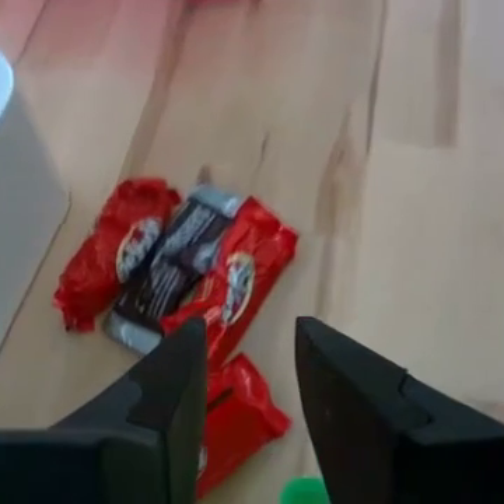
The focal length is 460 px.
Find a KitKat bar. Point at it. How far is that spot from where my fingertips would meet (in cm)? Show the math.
Where the fingertips would meet: at (253, 335), depth ≈ 11.0 cm
KitKat bar: at (258, 242), depth ≈ 21.2 cm
Forward = object depth − fingertip depth = 21.2 − 11.0 = 10.2 cm
Right of the fingertips ≈ 1.2 cm
Down from the fingertips ≈ -2.5 cm
Straight-line distance = √(forward² + right² + down²) = √(10.2² + 1.2² + (-2.5)²) = 10.6 cm
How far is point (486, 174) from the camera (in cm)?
22.9
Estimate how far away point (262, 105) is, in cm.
26.1
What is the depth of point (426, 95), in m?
0.253
